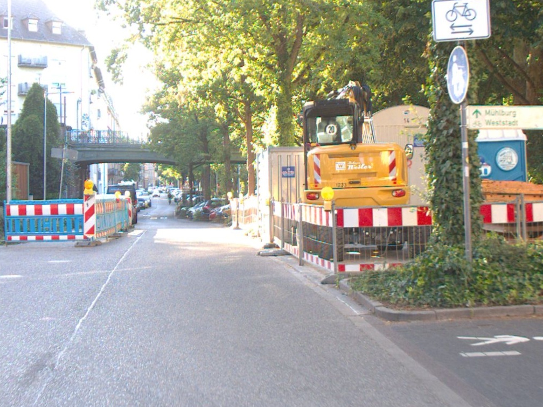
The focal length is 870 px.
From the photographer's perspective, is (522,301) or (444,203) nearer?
(522,301)

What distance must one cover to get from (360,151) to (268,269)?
9.79 ft

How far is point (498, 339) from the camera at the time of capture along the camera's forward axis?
8097mm

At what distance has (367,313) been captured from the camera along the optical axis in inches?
371

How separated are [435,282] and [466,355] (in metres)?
2.10

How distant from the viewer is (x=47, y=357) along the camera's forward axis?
7.24 meters

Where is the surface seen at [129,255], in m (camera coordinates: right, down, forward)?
(-2.82, 0.99, 17.17)

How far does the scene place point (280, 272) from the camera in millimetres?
13492

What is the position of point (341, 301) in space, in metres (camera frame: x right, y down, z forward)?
(0.80, 1.07, 10.21)

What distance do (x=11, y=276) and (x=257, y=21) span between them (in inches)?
548

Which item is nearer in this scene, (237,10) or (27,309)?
(27,309)

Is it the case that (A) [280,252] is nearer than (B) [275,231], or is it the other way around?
(A) [280,252]

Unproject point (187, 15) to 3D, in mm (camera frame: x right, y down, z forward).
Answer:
(-2456, -5229, 25096)

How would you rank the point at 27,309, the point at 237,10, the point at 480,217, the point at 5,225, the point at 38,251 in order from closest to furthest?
1. the point at 27,309
2. the point at 480,217
3. the point at 38,251
4. the point at 237,10
5. the point at 5,225

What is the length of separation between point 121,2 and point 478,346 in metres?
19.0

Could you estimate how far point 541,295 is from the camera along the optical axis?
9520 mm

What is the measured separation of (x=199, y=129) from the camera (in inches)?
2216

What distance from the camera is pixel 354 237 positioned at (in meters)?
15.7

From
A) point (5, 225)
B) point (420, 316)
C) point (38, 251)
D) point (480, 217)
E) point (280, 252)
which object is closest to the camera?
point (420, 316)

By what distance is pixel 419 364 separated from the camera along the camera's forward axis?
23.6ft

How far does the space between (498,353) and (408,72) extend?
79.3ft

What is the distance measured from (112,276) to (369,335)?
19.4ft

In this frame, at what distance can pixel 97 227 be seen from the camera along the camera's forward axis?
68.5 feet
